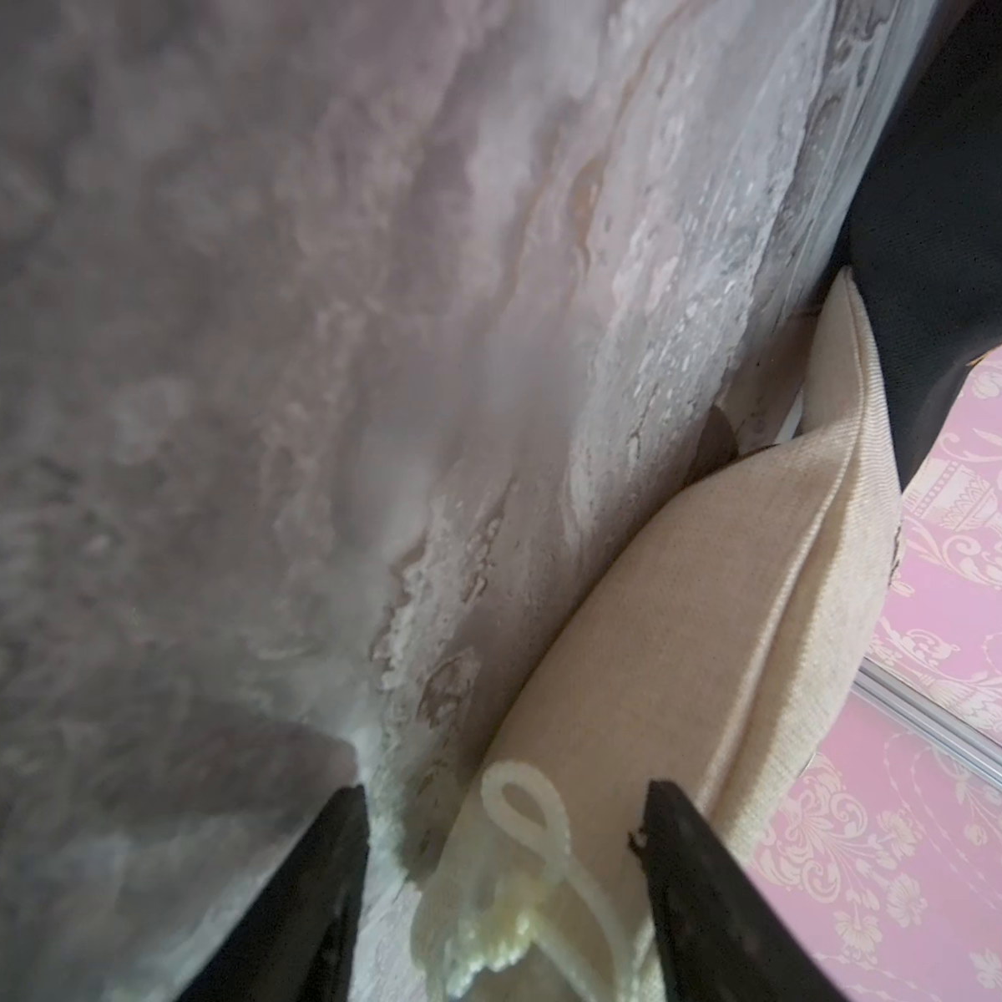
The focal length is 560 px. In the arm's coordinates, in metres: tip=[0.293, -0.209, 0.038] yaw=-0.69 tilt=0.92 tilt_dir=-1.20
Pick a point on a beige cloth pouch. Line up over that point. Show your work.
Beige cloth pouch: pixel (690, 680)
Where the gripper would land: (411, 711)
Offset right in the picture ≈ 0.044 m
Offset up in the picture ≈ -0.008 m (as if seen from straight overhead; perspective puts the point's pixel above the landing spot)
Picture right, in the arm's axes = (cos(yaw), sin(yaw)) = (cos(-0.69), sin(-0.69)) = (0.771, -0.637)
Picture up, in the arm's axes = (-sin(yaw), cos(yaw)) = (0.637, 0.771)
Move = offset right × picture right + offset up × picture up = 0.044 × (0.771, -0.637) + (-0.008) × (0.637, 0.771) = (0.029, -0.034) m
New position = tip + move = (0.293, -0.209) + (0.029, -0.034) = (0.322, -0.243) m
Distance to move = √(0.029² + (-0.034)²) = 0.045 m
Lined up before moving (within 0.02 m)? 0.045 ≥ 0.02, so no
